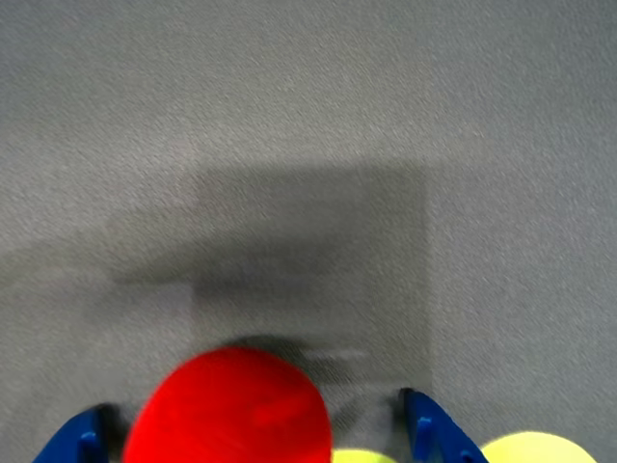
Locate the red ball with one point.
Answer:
(228,411)

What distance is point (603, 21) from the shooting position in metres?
0.122
